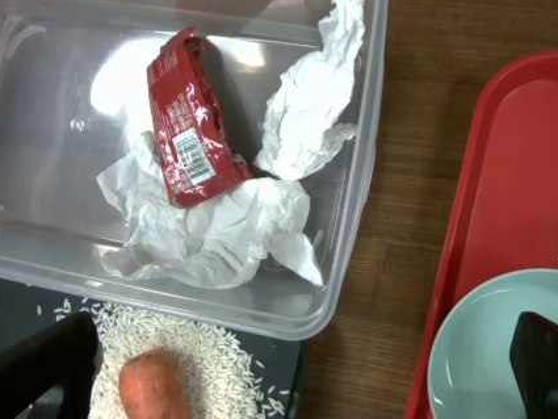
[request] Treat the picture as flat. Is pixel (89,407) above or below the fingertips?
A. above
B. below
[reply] B
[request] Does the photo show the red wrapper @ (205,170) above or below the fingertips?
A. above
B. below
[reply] A
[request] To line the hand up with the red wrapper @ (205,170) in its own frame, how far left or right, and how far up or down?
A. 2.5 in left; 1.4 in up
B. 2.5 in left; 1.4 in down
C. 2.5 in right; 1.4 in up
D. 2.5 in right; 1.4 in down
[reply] B
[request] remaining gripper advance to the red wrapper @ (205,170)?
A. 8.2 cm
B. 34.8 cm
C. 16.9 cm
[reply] C
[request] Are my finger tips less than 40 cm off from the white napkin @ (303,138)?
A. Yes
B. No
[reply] A
